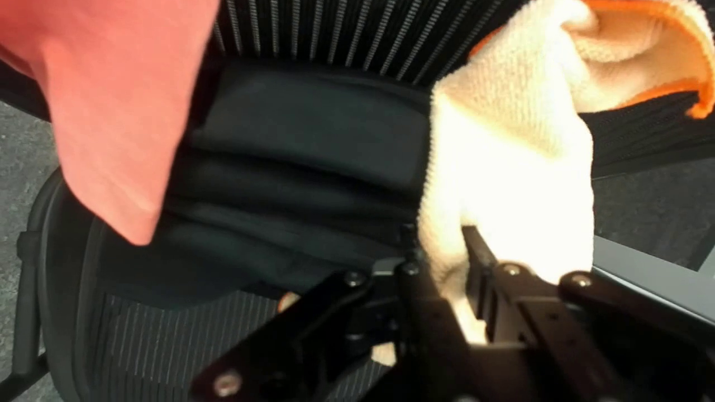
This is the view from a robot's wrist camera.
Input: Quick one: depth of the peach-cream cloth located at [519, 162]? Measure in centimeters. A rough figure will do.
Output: 17
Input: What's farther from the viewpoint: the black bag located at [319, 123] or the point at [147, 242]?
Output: point at [147, 242]
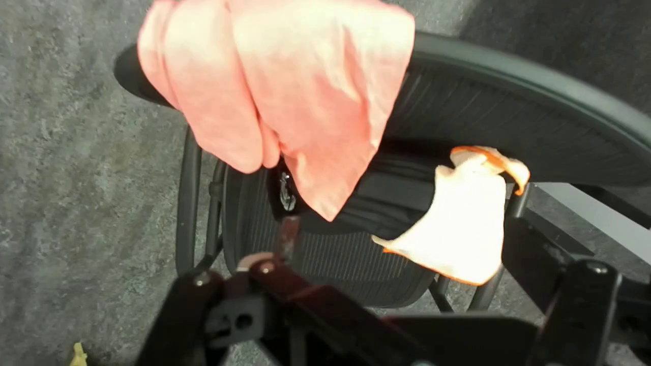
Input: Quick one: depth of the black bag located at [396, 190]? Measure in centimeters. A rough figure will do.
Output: 41
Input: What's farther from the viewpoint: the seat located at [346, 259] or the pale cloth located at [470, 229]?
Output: seat
